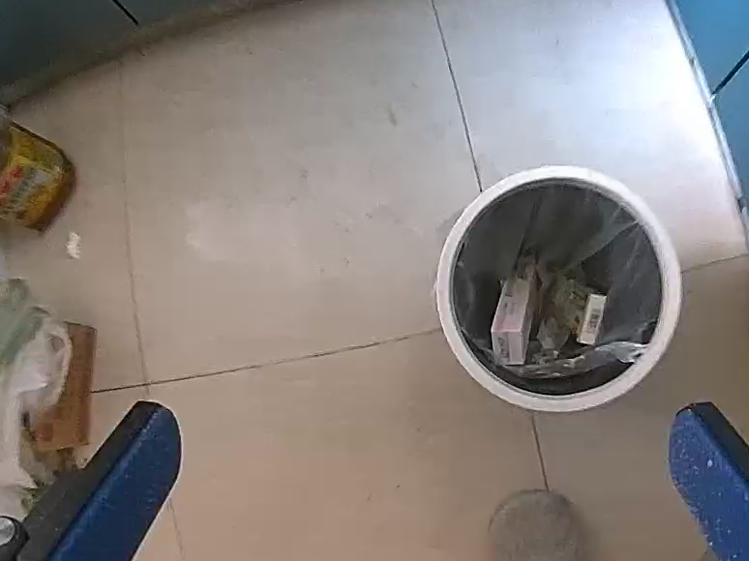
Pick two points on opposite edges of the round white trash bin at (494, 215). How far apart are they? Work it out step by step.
Physical size: about 24.8 cm
Edges: (472, 203), (645, 376)
Size in the image = sqrt((645 - 472)^2 + (376 - 203)^2) = 245 px
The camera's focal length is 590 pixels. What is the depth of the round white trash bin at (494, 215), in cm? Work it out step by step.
Depth = focal length * physical size / size in the image = 590 * 24.8 / 245 = 59.7 cm
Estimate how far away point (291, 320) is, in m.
0.84
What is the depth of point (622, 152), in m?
0.85
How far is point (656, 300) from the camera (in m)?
0.58
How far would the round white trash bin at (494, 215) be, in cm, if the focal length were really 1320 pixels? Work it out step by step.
Depth = focal length * physical size / size in the image = 1320 * 24.8 / 245 = 133.6 cm
